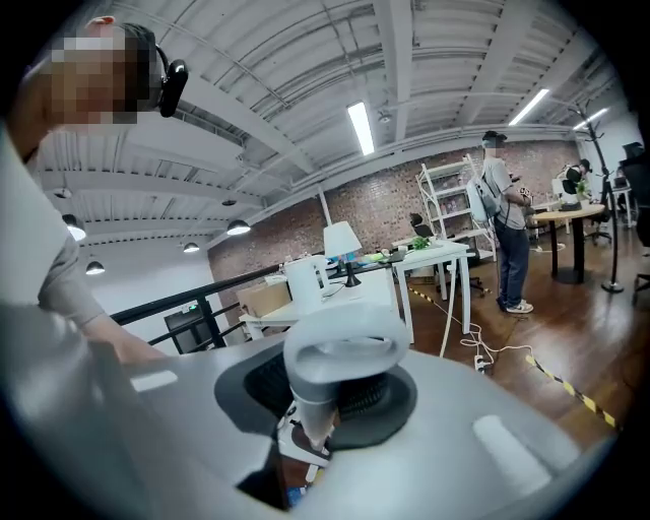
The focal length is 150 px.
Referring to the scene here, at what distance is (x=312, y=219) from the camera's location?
385.1 centimetres

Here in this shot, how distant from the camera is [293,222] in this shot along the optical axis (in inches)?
160.63

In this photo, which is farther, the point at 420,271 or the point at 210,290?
the point at 420,271

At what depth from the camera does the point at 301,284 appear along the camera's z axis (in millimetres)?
674

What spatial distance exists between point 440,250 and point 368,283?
2.506 feet

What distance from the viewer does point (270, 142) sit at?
6.277 feet

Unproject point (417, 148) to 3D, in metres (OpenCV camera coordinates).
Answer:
(2.140, -2.363, 2.647)

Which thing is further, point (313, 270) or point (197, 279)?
point (197, 279)

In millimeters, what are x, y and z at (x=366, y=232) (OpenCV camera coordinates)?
(1028, -539, 3392)

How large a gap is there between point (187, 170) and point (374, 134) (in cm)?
358.5

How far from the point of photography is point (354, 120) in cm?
146.1

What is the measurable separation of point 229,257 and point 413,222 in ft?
19.426

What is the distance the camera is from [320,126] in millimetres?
2143

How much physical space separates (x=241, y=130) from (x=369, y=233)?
3096 millimetres

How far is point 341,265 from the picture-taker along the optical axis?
1.478 meters

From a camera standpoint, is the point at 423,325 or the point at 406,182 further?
the point at 406,182

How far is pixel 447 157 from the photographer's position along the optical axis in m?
2.462
